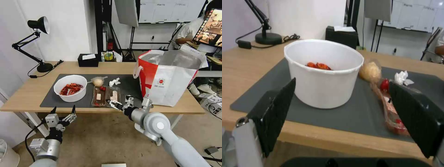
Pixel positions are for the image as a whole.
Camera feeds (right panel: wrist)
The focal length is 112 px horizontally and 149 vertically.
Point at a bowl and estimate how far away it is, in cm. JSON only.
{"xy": [323, 76], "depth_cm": 23.2}
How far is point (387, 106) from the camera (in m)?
0.307
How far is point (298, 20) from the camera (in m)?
0.794
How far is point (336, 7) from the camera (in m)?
0.745
